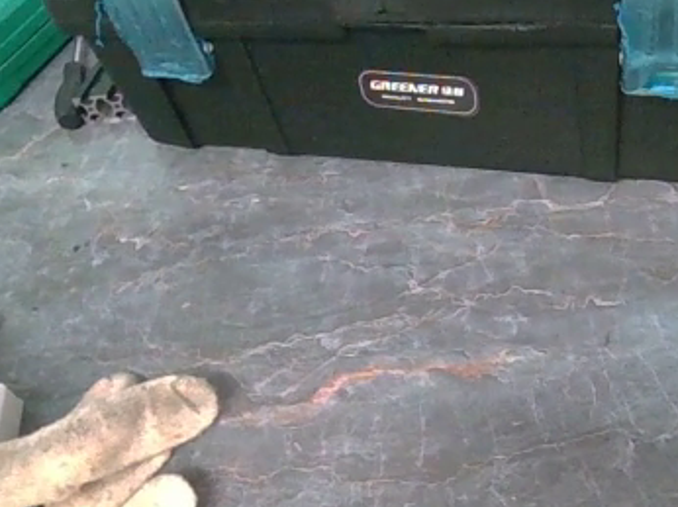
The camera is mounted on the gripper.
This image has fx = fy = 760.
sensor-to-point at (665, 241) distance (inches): 13.1
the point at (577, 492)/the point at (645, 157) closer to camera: point at (577, 492)
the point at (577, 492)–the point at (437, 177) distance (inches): 7.4
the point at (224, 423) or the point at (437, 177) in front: point at (224, 423)
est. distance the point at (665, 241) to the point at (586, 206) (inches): 1.7
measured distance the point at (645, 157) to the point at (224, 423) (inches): 8.9
